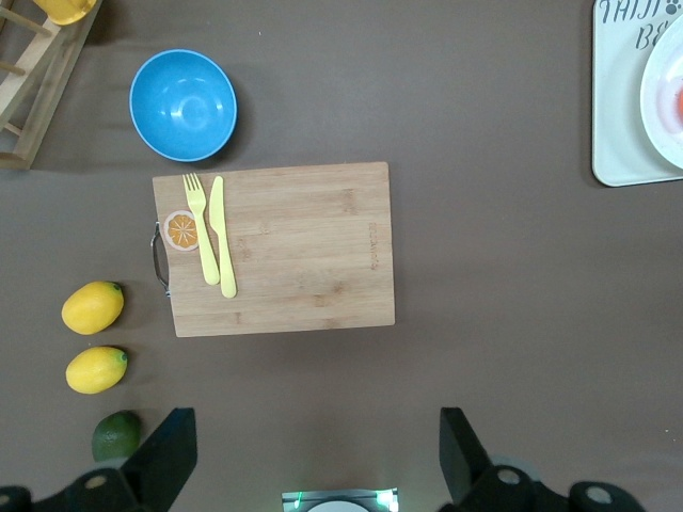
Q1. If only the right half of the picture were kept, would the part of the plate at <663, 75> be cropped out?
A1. no

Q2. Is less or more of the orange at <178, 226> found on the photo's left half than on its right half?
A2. more

